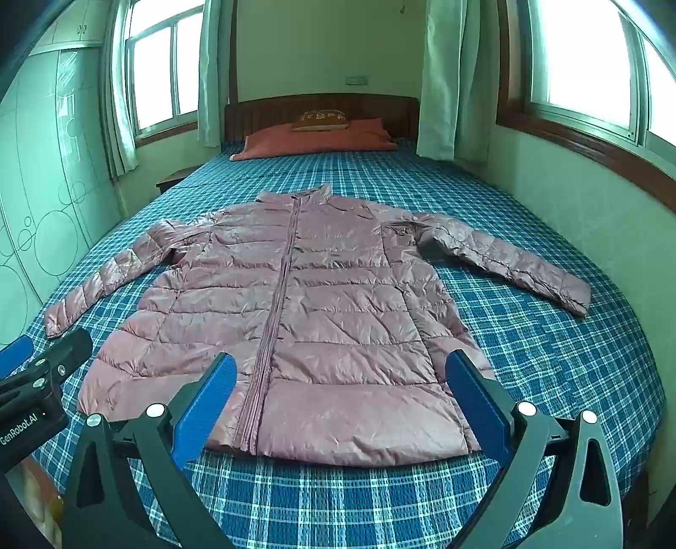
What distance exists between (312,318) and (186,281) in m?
0.226

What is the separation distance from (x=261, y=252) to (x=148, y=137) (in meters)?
2.265

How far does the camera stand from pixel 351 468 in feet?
0.600

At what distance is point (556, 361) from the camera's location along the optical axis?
26.3 cm

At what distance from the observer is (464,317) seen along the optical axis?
0.342 metres

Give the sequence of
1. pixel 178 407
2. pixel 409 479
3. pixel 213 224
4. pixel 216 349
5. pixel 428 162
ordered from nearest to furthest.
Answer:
pixel 178 407 < pixel 409 479 < pixel 216 349 < pixel 213 224 < pixel 428 162

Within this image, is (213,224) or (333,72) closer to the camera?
(213,224)

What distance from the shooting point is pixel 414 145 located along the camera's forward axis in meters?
1.606

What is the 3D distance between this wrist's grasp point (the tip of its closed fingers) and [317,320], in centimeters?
19.3

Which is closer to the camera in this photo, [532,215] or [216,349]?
[216,349]

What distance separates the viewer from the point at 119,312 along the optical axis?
0.329 meters

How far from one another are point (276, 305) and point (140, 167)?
2450 millimetres

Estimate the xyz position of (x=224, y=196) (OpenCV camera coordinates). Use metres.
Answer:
(-0.401, -0.292, 0.787)

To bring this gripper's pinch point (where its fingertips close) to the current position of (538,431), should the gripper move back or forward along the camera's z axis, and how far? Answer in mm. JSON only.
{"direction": "back", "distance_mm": 82}

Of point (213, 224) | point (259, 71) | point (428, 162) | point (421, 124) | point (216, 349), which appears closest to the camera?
point (216, 349)

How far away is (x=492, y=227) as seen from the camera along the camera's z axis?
576 mm

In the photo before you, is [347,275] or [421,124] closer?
[347,275]

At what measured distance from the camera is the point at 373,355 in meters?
0.274

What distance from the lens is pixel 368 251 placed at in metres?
0.454

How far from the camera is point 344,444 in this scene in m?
0.179

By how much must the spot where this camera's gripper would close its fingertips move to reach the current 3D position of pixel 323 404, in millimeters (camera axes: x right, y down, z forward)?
(-18, 73, 86)

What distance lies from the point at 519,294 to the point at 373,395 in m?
0.325

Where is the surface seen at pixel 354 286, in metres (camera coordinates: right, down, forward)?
(0.018, 0.007, 0.372)

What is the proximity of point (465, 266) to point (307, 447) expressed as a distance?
400 millimetres

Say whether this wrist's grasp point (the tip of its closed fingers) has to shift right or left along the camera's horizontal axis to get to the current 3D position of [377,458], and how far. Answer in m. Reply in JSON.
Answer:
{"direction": "right", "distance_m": 0.028}

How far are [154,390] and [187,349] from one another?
7.2 centimetres

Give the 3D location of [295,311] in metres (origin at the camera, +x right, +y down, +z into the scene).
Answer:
(-0.060, 0.038, 0.331)
